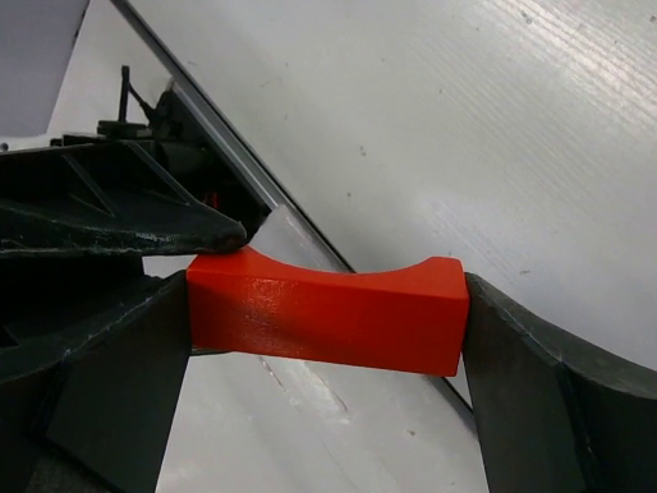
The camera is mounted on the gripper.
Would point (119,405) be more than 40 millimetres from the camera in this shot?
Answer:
yes
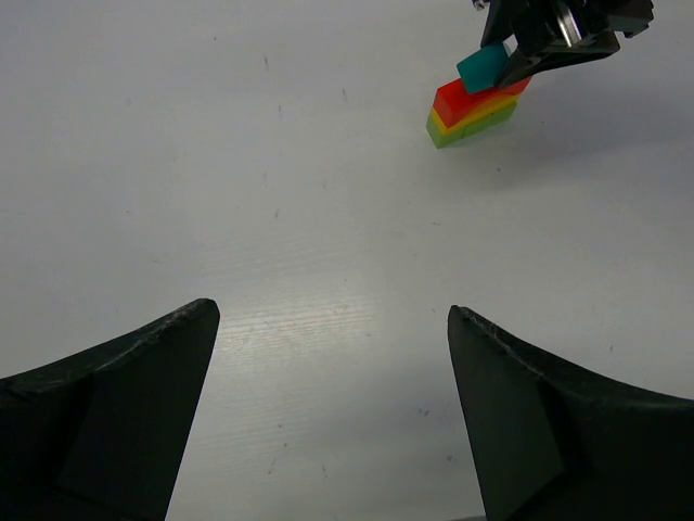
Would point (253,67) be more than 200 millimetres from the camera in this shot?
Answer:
yes
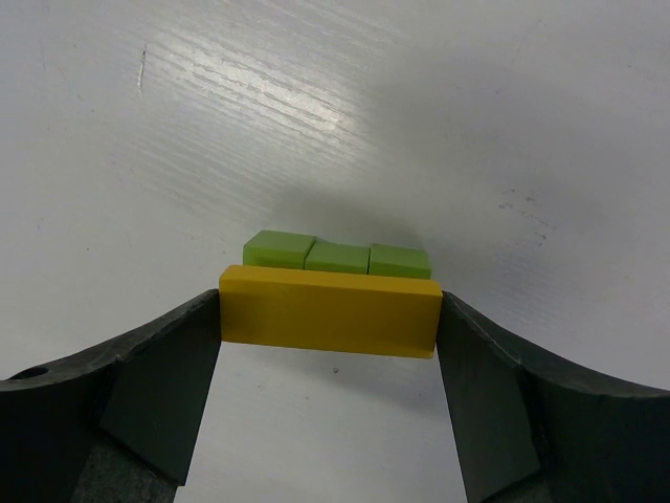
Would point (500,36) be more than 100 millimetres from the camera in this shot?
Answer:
yes
